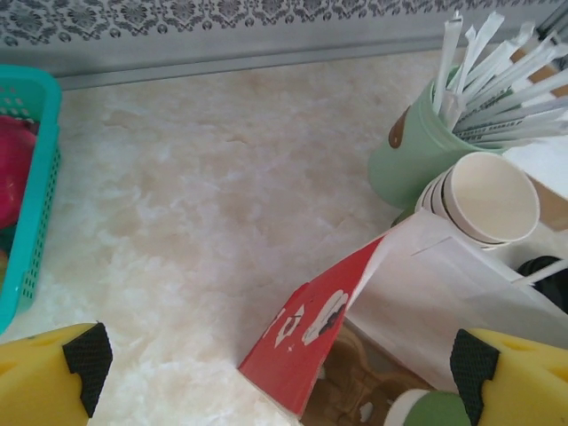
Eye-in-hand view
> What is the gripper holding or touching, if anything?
Nothing.
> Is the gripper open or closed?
It is open.
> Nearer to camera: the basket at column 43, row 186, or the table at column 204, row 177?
The basket.
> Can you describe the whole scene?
A pale, marbled surface runs up to a wall with a dark patterned border. A teal basket with a dark pink item in it is on the left, and on the right are a green container of paper-wrapped straws, some stacked paper cups and a red and white cardboard piece. Two yellow gripper fingers with dark pads show at the bottom corners.
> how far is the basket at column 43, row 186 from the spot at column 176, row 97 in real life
23.0 centimeters.
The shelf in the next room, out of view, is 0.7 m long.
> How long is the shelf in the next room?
0.7 m
